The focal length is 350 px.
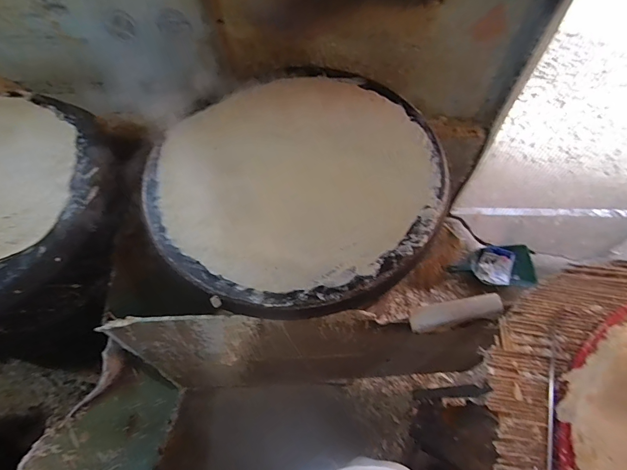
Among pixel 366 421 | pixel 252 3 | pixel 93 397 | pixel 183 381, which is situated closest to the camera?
pixel 93 397

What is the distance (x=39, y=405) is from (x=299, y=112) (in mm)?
1179

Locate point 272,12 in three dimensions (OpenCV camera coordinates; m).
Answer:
(-0.102, -0.528, 0.880)

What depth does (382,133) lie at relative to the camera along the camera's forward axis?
77.1 centimetres

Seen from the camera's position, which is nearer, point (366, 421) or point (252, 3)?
point (252, 3)

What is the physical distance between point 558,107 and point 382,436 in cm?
108.9

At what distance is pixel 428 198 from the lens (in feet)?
2.28

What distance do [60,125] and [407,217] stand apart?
801mm

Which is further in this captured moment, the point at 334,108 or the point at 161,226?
the point at 334,108

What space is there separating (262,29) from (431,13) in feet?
1.34

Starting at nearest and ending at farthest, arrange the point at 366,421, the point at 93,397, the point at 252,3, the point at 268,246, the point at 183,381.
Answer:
1. the point at 268,246
2. the point at 93,397
3. the point at 252,3
4. the point at 183,381
5. the point at 366,421

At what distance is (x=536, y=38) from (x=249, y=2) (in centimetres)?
68.3

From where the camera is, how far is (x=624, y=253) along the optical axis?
141.9 cm

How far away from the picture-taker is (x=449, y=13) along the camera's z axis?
878mm

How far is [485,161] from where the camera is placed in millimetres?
1265

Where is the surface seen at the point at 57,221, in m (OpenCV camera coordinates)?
(-0.508, -0.024, 0.679)

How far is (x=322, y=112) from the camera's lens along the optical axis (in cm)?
76.9

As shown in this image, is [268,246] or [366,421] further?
[366,421]

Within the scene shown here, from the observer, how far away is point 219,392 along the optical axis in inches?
47.24

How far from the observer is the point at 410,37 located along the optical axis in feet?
3.01

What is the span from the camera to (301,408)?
118.1cm

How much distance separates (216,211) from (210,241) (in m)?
0.06

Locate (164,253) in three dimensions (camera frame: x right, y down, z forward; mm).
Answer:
(-284, 38, 649)
